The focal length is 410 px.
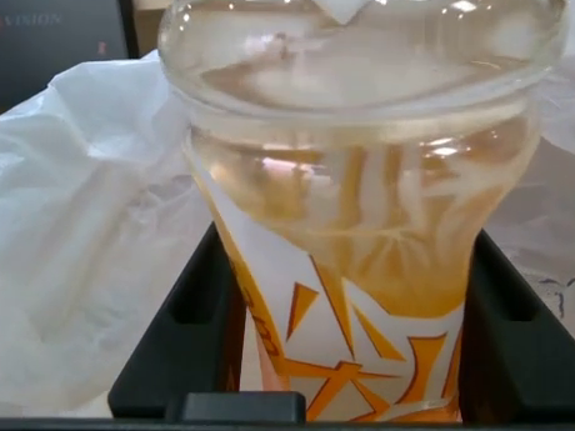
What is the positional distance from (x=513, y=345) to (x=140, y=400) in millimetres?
65

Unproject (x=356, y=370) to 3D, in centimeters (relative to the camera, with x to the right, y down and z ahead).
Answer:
(1.5, 3.3, 8.5)

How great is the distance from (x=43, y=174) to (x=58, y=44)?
0.25 meters

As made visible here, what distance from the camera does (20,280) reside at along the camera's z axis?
0.11 meters

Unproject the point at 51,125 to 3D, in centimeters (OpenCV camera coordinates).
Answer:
(-6.6, -2.5, 11.8)

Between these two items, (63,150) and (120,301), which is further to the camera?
(120,301)

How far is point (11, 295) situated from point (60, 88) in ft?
0.19

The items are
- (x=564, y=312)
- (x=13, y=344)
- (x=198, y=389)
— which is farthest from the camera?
(x=564, y=312)

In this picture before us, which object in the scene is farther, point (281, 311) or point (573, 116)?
point (573, 116)

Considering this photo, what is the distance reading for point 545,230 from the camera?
22.9cm

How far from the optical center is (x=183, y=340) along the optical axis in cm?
7.7

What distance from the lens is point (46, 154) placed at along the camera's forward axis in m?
0.12

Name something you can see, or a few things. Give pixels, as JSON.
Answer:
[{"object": "bottle", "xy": [349, 179]}]

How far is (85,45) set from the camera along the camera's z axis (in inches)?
11.94

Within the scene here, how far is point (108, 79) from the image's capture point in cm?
12.5

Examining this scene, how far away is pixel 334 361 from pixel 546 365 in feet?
0.13

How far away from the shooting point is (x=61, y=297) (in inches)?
4.78

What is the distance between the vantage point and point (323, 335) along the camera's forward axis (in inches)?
3.21
